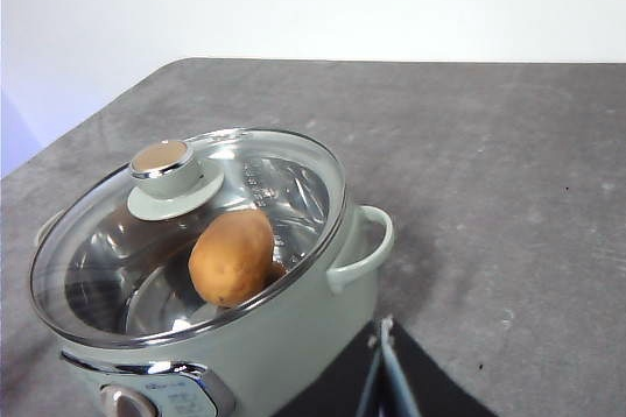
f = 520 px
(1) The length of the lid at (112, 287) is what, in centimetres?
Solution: approx. 23.5 cm
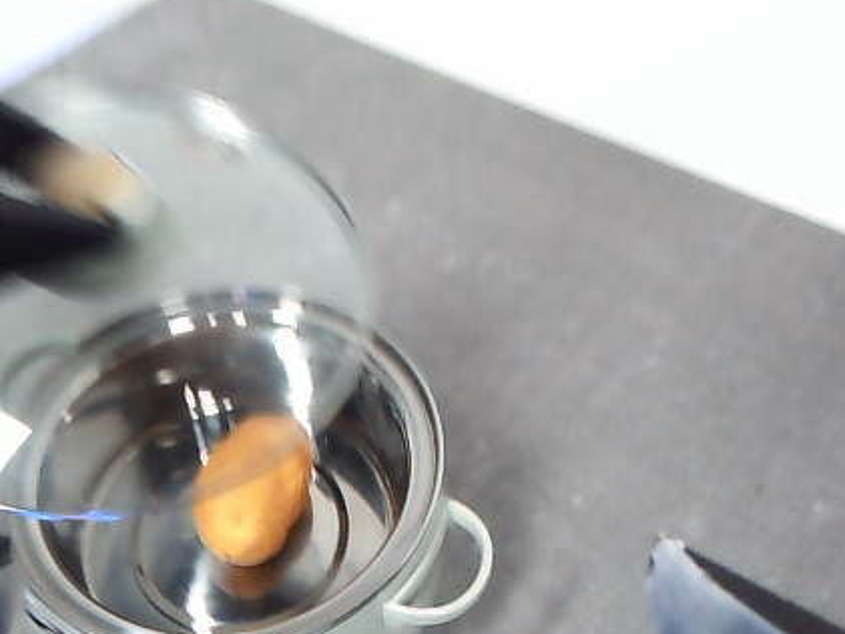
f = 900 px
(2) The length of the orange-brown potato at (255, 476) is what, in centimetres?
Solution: approx. 9.1 cm
